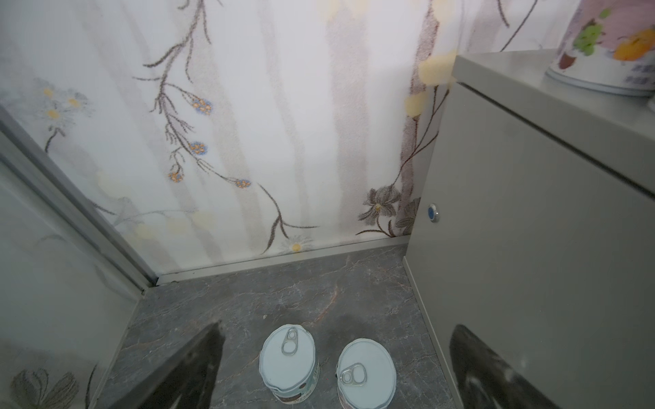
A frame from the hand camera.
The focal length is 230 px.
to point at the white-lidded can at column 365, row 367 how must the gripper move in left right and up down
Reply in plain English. Relative to where the gripper currently aims, the white-lidded can at column 365, row 367 lies 4.1 cm right and 22.2 cm down.
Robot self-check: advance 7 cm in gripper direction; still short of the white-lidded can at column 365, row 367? yes
